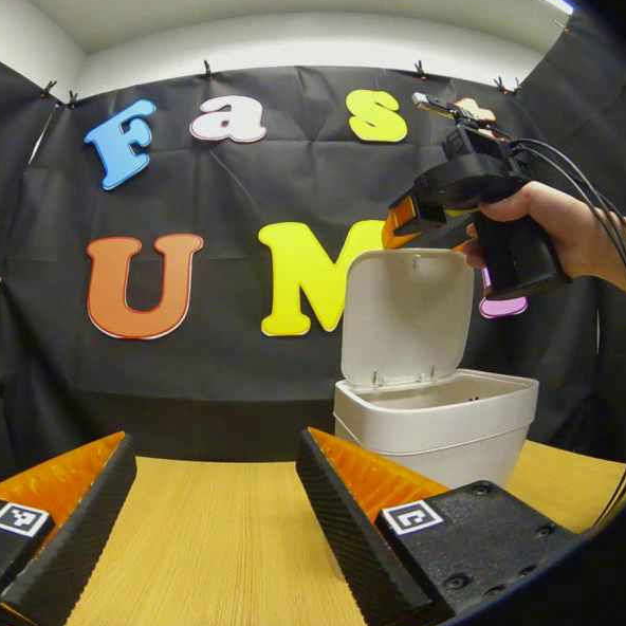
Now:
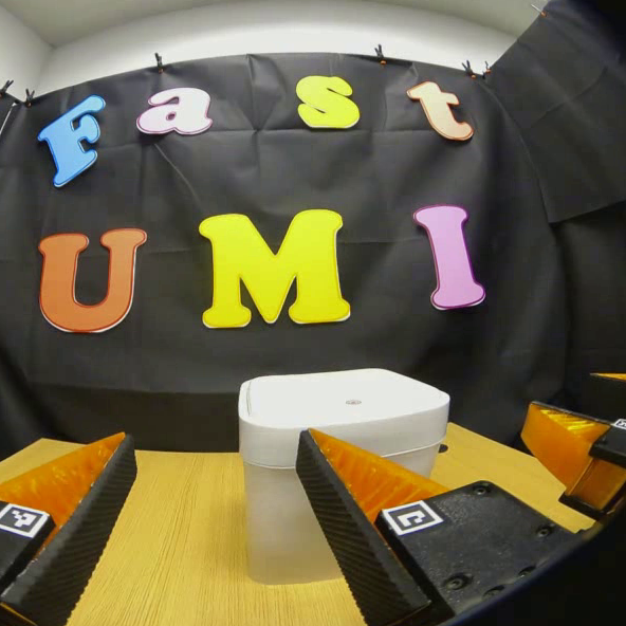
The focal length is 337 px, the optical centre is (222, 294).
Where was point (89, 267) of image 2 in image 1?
[142, 271]
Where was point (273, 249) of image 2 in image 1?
[332, 257]
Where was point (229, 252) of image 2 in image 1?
[289, 259]
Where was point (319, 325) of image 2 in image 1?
hidden
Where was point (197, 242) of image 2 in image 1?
[256, 250]
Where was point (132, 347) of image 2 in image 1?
[187, 354]
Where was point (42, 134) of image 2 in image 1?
[89, 136]
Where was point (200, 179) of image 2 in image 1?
[258, 187]
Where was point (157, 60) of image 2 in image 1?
[205, 68]
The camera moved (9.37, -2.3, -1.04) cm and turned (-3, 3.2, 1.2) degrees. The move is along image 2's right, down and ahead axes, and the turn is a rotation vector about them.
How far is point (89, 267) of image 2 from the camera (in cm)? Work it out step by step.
Same point in image 1: (142, 271)
Lens distortion: too large to triangulate
Estimated depth ≈ 80.4 cm
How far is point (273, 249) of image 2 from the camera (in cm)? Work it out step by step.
Same point in image 1: (332, 257)
Lens distortion: too large to triangulate
Estimated depth ≈ 78.3 cm
